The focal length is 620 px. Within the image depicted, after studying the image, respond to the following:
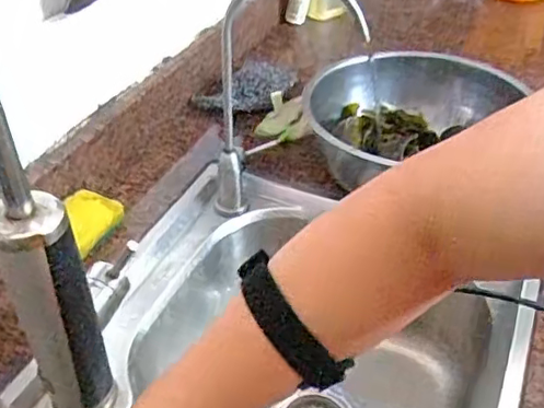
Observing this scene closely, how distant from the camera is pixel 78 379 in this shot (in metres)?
0.467

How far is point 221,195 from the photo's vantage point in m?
0.708

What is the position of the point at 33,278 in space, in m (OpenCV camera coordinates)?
(-0.157, 0.049, 0.403)

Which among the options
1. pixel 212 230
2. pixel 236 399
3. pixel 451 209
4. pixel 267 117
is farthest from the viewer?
pixel 267 117

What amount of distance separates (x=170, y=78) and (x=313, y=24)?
35.5cm

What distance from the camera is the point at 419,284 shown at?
31.9cm

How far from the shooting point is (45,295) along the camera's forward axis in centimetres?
41.2

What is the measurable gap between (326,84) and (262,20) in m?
0.361

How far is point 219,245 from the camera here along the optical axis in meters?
0.696

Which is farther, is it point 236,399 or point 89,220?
point 89,220

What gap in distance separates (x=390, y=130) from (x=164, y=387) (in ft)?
1.652

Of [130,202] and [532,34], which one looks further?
[532,34]

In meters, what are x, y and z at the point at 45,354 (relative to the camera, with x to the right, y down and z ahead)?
(-0.169, 0.113, 0.455)

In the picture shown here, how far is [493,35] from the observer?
1.100 metres

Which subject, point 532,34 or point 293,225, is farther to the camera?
point 532,34

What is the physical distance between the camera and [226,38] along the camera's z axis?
0.602 meters

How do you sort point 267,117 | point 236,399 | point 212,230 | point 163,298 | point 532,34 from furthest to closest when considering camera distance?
1. point 532,34
2. point 267,117
3. point 212,230
4. point 163,298
5. point 236,399

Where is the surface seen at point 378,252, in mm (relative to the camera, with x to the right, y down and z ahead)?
(55, 25, 323)

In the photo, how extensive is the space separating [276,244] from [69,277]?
340 mm

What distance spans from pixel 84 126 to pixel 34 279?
33.8 centimetres

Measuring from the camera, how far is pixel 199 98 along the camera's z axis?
86.3cm

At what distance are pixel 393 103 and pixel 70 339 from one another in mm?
516

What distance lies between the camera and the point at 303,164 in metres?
0.764
